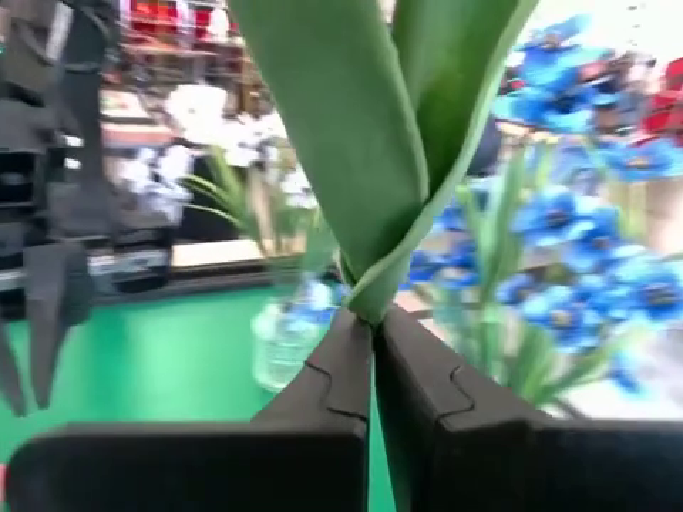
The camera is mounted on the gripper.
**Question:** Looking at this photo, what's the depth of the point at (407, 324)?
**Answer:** about 9.3 centimetres

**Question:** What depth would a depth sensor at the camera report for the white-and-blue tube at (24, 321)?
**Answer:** white-and-blue tube not found

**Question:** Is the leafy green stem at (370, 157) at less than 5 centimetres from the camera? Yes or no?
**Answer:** no

